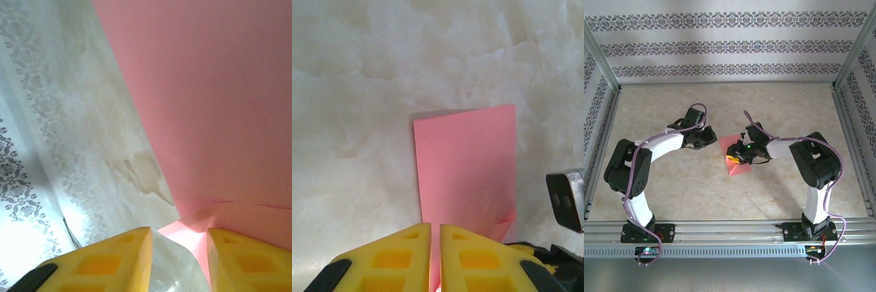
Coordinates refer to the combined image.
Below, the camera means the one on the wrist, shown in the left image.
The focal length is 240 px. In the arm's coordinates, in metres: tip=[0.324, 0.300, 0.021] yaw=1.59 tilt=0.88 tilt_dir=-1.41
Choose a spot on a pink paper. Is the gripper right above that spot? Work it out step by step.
Pink paper: pixel (254, 109)
Where the gripper would land: (186, 236)
Offset right in the picture: about 0.014 m
Offset up in the picture: about 0.056 m
Picture right, in the arm's axes = (cos(yaw), sin(yaw)) = (cos(1.59), sin(1.59)) = (-0.019, 1.000)
Picture up, in the arm's axes = (-sin(yaw), cos(yaw)) = (-1.000, -0.019)
Move = offset right * picture right + offset up * picture up = 0.014 * (-0.019, 1.000) + 0.056 * (-1.000, -0.019) = (-0.056, 0.013) m
New position = tip + move = (0.324, 0.300) + (-0.056, 0.013) = (0.268, 0.313) m
Length of the move = sqrt((-0.056)^2 + 0.013^2) = 0.057 m
Lined up (within 0.02 m)? 0.057 >= 0.02, so no
